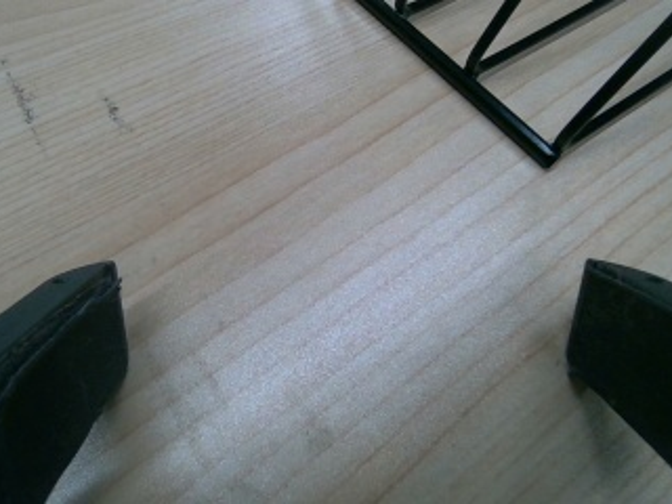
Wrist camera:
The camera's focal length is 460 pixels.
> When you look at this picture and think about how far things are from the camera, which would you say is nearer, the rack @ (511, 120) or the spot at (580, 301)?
The spot at (580, 301).
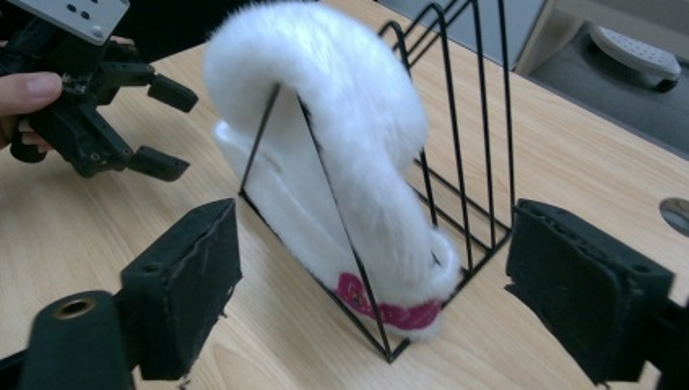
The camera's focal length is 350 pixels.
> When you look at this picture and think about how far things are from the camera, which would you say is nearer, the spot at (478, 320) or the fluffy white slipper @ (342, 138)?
The fluffy white slipper @ (342, 138).
